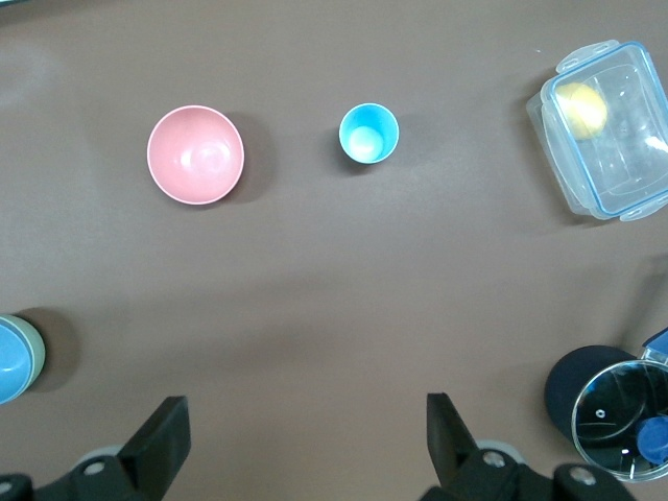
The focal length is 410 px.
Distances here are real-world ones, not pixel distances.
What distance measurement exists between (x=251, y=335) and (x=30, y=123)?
18.19 inches

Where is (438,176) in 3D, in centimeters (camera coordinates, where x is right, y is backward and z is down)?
(15.2, -60.1, -11.2)

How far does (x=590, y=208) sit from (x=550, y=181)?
0.239ft

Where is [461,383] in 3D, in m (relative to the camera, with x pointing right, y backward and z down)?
(0.195, -0.626, 0.204)

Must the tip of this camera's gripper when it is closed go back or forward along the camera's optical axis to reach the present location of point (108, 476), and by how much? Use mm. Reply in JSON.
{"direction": "back", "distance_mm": 64}

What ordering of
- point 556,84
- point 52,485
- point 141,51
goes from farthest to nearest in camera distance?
1. point 141,51
2. point 556,84
3. point 52,485

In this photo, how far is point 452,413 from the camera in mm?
131

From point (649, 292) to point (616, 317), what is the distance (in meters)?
0.06

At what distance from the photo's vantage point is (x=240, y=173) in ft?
1.88

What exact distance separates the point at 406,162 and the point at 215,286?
0.34m

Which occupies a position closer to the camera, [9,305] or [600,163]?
[600,163]

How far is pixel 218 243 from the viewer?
2.016 ft

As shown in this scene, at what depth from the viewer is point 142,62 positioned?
1.948 ft

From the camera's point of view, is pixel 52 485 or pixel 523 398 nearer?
pixel 52 485

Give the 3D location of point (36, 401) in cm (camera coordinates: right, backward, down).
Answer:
(-48.1, -64.0, 23.9)

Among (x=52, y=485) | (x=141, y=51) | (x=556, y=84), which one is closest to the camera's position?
(x=52, y=485)

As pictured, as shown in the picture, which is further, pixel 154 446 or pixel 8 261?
pixel 8 261

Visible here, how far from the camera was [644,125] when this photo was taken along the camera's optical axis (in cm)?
55.1

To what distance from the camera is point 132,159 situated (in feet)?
1.99

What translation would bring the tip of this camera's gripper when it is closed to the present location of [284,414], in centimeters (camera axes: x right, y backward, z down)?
(-7.1, -47.1, 19.7)

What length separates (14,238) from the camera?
618mm

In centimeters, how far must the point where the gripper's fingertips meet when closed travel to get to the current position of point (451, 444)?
6.5

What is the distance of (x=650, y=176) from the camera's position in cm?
55.5

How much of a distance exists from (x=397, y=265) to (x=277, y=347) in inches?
8.80

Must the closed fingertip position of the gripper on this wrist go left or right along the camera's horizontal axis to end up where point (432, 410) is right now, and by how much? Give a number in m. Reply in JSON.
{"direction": "right", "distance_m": 0.044}

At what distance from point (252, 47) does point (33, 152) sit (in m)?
0.37

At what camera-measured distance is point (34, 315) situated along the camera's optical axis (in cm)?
62.8
